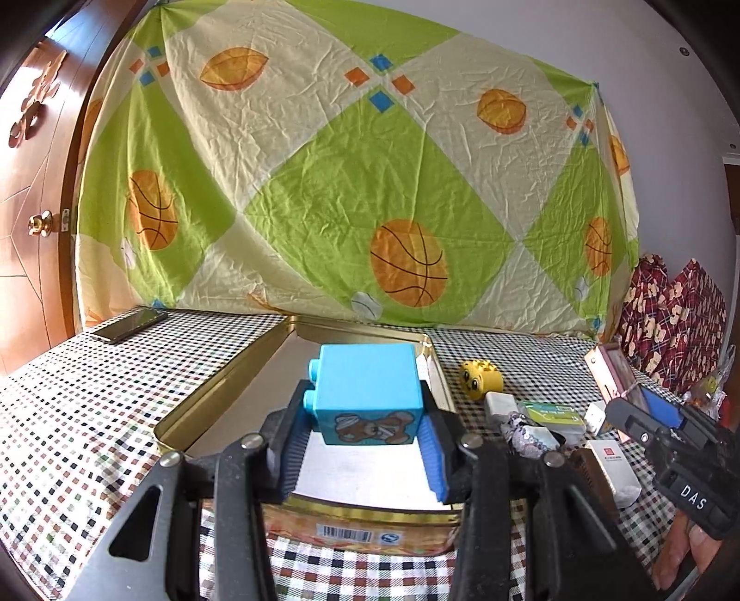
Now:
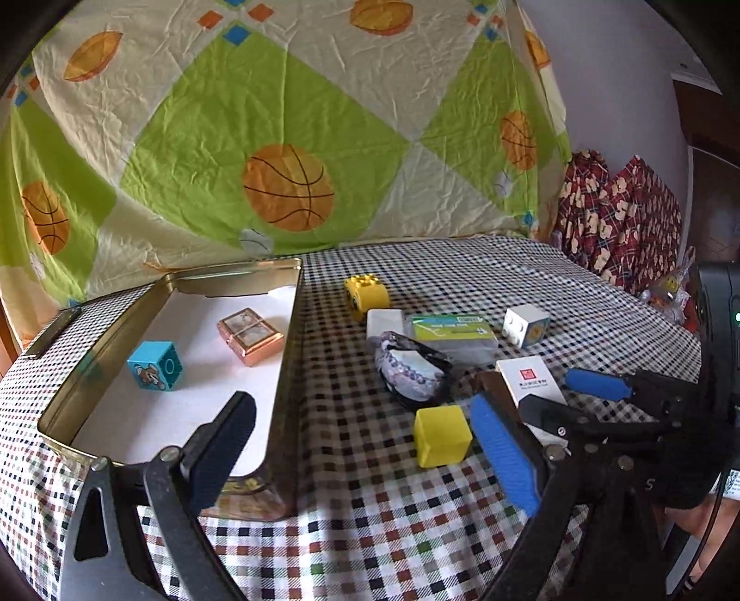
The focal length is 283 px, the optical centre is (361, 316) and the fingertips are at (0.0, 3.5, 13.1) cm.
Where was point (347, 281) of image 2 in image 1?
[467, 363]
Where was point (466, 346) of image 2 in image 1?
[564, 429]
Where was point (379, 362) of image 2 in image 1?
[508, 435]
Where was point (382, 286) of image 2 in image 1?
[498, 373]
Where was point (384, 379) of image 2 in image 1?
[512, 448]
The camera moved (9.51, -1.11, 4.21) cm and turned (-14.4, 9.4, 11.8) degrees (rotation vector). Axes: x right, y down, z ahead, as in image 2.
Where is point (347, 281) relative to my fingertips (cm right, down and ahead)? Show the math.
In image 1: (467, 363)
Lens distortion: too large to triangulate
Depth ≈ 31.5 cm
Right of the camera = (x − centre x) × depth / focal length = (347 − 361) × 31.5 / 283 = -1.6 cm
Down from the camera = (y − centre y) × depth / focal length = (281 − 316) × 31.5 / 283 = -3.9 cm
From the fingertips = (right, down, depth) − fingertips = (-1.6, -3.9, 31.5) − (0.0, 3.5, 13.1) = (-1.6, -7.4, 18.4) cm
Would closing now pinch that exact spot? no
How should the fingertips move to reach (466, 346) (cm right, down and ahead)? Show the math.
In image 1: (564, 429)
Lens distortion: too large to triangulate
Depth ≈ 22.4 cm
Right of the camera ≈ 8.8 cm
Down from the camera ≈ 2.5 cm
From the fingertips = (right, down, depth) − fingertips = (8.8, 2.5, 22.4) − (0.0, 3.5, 13.1) = (8.8, -1.0, 9.3) cm
Would closing now pinch that exact spot? no
